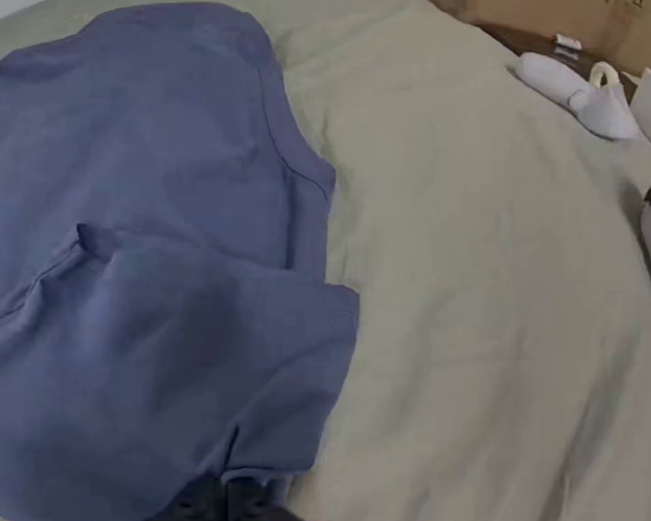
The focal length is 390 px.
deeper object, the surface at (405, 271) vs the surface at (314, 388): surface at (405, 271)
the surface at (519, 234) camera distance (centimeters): 22
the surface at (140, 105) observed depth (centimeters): 26
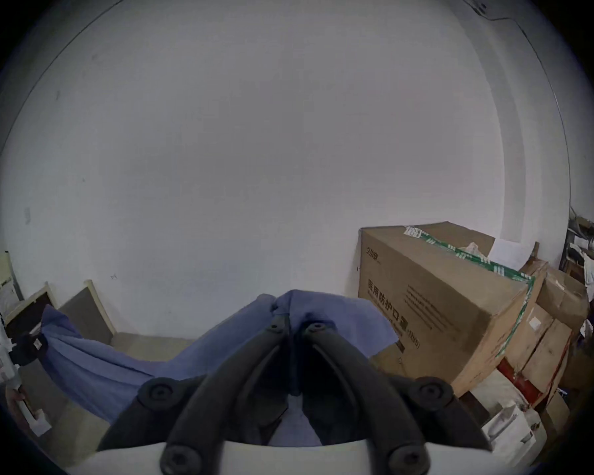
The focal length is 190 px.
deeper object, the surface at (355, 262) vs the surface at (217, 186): surface at (355, 262)
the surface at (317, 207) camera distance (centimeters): 72
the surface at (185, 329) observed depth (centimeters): 80
